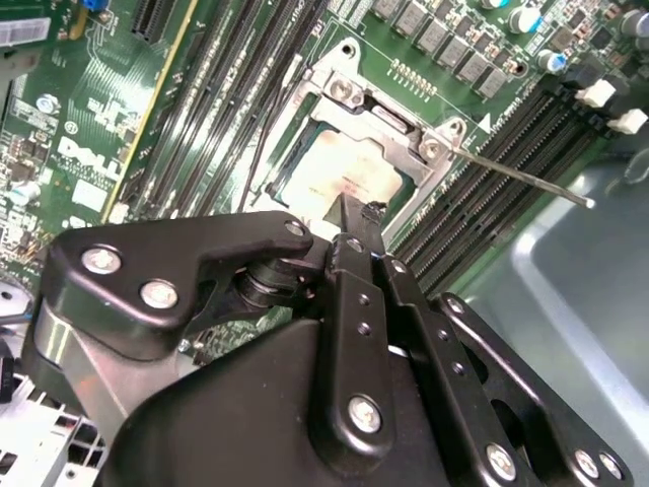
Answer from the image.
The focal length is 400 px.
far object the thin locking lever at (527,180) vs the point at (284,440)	thin locking lever at (527,180)
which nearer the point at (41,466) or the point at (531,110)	point at (531,110)
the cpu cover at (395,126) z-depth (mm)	165
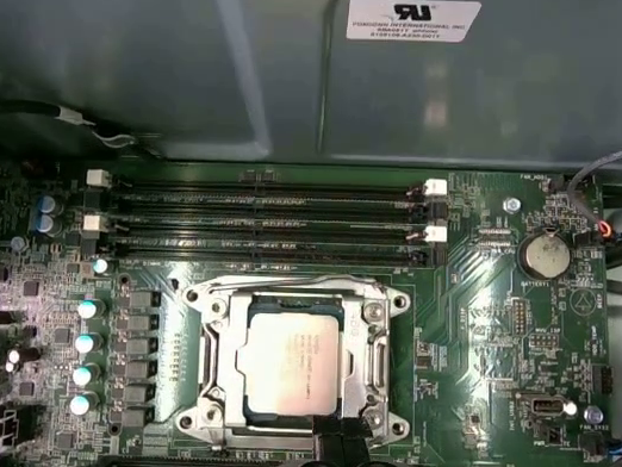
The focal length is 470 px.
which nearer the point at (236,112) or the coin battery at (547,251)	point at (236,112)
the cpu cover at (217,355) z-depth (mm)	205
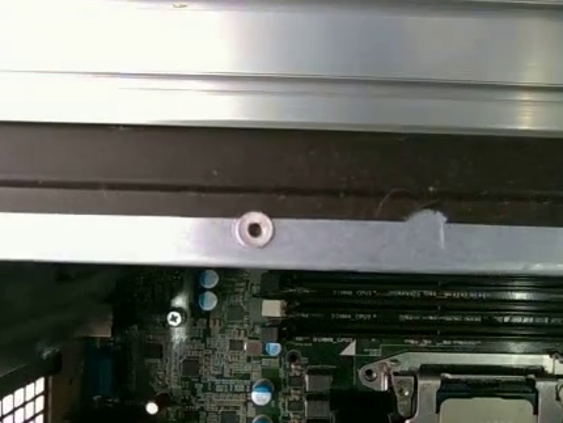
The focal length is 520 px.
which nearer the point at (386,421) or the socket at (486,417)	point at (386,421)
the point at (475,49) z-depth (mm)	233
